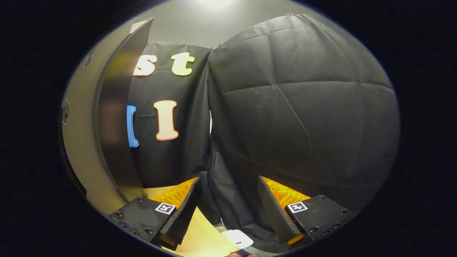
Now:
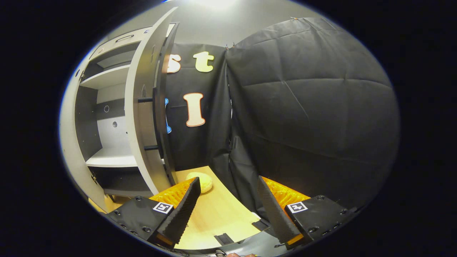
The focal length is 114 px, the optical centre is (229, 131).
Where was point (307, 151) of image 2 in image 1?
[303, 179]
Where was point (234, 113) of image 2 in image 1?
[213, 125]
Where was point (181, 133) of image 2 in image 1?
[150, 147]
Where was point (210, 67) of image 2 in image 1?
[189, 70]
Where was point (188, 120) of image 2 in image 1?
[158, 132]
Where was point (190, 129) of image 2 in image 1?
[160, 143]
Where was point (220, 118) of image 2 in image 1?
[198, 131]
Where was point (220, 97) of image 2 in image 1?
[197, 105]
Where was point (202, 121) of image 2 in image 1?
[175, 134]
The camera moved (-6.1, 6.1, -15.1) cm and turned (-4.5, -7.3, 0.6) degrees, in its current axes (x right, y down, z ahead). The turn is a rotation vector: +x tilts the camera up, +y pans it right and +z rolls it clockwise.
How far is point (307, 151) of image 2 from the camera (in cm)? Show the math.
Match in image 1: (303, 179)
Lens distortion: too large to triangulate
Depth ≈ 43.2 cm
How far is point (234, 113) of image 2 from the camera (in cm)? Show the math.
Match in image 1: (213, 125)
Lens distortion: small
Corrected for the turn = (213, 125) rotated by (4.5, 7.3, -0.6) degrees = (227, 116)
Shift in x = 227 − 234 = -7 px, too small to triangulate
Depth ≈ 101.4 cm
